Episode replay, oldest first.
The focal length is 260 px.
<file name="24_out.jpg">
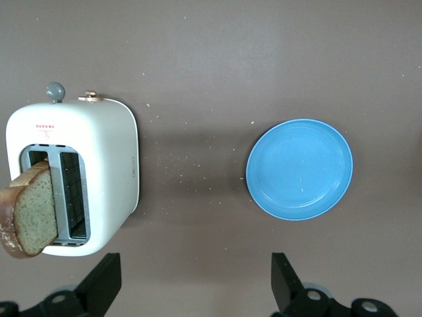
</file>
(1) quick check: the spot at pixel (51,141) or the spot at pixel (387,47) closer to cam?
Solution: Closer: the spot at pixel (51,141)
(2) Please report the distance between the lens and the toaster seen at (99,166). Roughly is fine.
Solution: Depth: 14 in.
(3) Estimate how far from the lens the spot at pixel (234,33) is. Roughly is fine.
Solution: It's about 17 in away.
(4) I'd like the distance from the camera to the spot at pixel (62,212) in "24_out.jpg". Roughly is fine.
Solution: Estimated at 14 in.
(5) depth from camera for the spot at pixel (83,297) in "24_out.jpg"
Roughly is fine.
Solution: The spot at pixel (83,297) in "24_out.jpg" sits about 4 in away.
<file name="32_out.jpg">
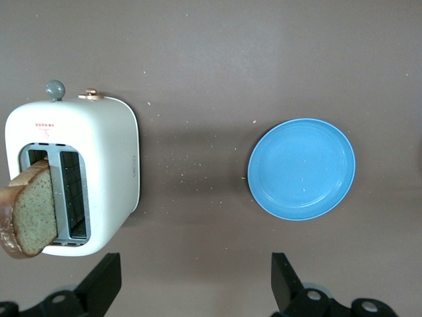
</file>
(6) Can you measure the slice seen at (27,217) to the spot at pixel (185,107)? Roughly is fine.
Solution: Roughly 11 in in a straight line.
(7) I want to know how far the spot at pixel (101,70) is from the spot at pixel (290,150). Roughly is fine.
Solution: approx 15 in
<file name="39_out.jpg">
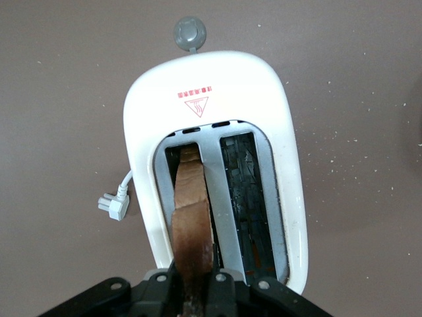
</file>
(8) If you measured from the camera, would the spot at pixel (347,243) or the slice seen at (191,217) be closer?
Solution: The slice seen at (191,217) is closest.
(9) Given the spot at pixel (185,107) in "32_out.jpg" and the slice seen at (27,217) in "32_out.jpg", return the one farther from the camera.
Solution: The spot at pixel (185,107) in "32_out.jpg" is the farther one.
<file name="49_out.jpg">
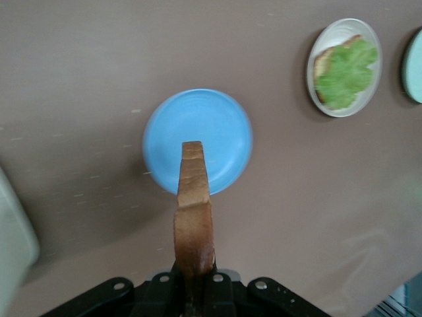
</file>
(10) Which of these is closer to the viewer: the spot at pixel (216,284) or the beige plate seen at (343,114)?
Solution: The spot at pixel (216,284), I think.
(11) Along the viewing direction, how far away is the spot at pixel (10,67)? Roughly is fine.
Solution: Roughly 14 in.
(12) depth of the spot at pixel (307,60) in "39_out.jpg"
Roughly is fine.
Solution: It's about 13 in away.
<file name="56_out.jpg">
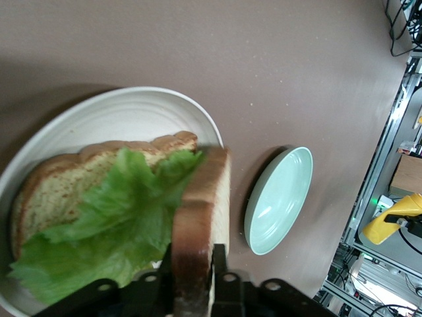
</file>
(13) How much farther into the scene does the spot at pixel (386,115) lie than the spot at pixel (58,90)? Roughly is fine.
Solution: About 40 in.
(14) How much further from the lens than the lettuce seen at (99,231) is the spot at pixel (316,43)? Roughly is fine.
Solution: Roughly 9 in.
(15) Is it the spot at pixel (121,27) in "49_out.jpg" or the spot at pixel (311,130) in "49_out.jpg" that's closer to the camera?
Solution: That's the spot at pixel (121,27) in "49_out.jpg".
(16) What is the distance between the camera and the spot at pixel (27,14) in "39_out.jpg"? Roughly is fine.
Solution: Estimated at 13 in.
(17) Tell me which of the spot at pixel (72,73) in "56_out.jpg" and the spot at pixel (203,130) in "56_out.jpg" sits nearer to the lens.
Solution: The spot at pixel (72,73) in "56_out.jpg" is nearer.
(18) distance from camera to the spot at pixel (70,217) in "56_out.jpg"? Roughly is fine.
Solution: Estimated at 7 in.
